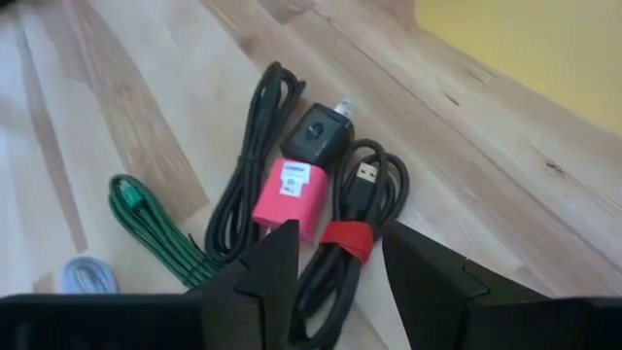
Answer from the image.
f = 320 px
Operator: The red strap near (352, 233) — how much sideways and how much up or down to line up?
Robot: right by 1.0cm / down by 3.2cm
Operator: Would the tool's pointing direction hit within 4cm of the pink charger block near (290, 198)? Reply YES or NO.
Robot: YES
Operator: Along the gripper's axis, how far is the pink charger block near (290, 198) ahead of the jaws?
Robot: 6.4cm
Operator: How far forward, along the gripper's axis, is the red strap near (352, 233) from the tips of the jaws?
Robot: 5.1cm
